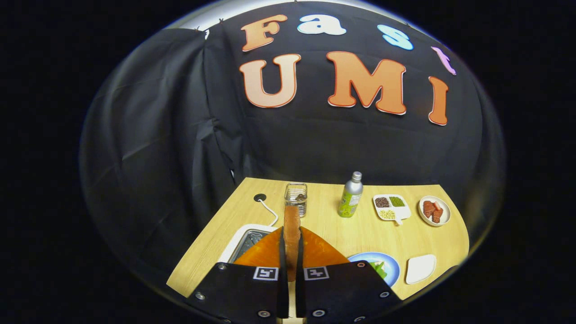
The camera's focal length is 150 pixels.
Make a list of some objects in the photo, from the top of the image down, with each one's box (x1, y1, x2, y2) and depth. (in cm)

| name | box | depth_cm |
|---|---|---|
| orange letter | [327, 51, 406, 115] | 45.0 |
| orange letter | [239, 54, 301, 108] | 63.9 |
| silver green bottle | [338, 171, 363, 218] | 41.1 |
| wire basket | [284, 183, 307, 217] | 52.3 |
| white divided tray | [373, 194, 411, 220] | 43.2 |

